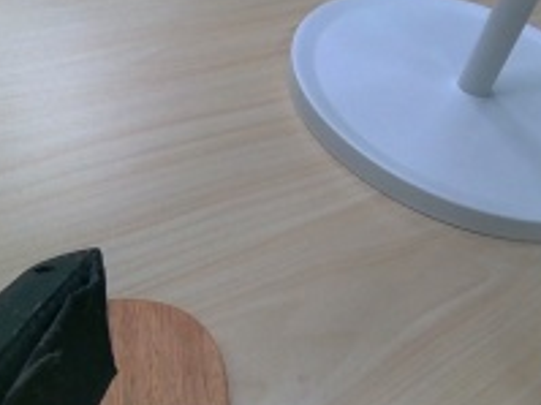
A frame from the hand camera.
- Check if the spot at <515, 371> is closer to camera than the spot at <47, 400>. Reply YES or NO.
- NO
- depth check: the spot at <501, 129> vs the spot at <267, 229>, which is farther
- The spot at <501, 129> is more distant.
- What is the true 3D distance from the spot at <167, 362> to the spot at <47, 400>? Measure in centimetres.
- My estimate is 11.5 cm.
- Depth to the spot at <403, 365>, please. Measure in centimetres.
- Around 21.2 cm.
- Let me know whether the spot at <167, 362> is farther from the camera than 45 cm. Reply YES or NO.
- NO
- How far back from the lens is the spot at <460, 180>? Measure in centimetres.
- I'd estimate 27.5 cm.
